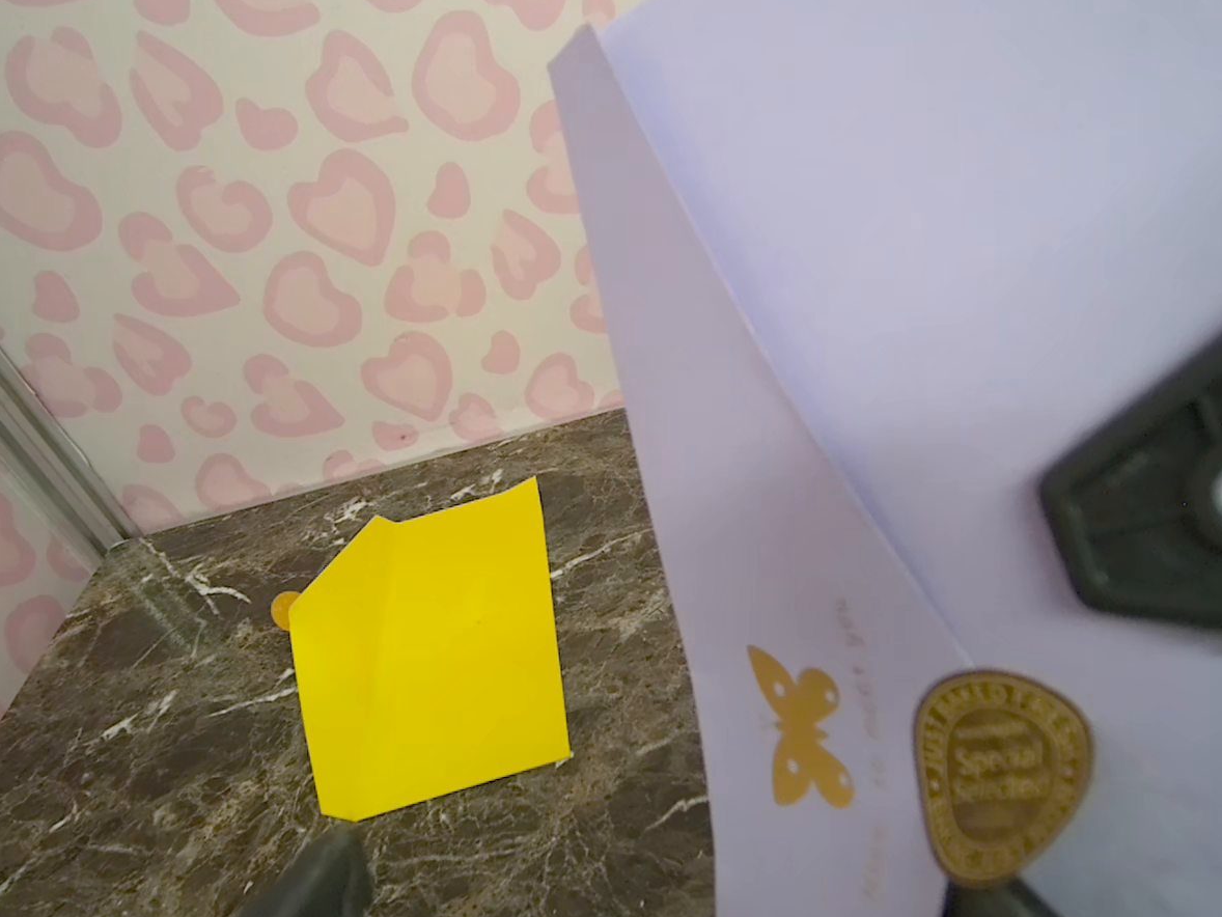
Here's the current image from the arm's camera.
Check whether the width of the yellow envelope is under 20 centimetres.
Yes.
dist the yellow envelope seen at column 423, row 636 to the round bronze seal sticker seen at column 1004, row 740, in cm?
About 39.5 centimetres apart.
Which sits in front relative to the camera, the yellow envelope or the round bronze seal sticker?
Closer: the round bronze seal sticker
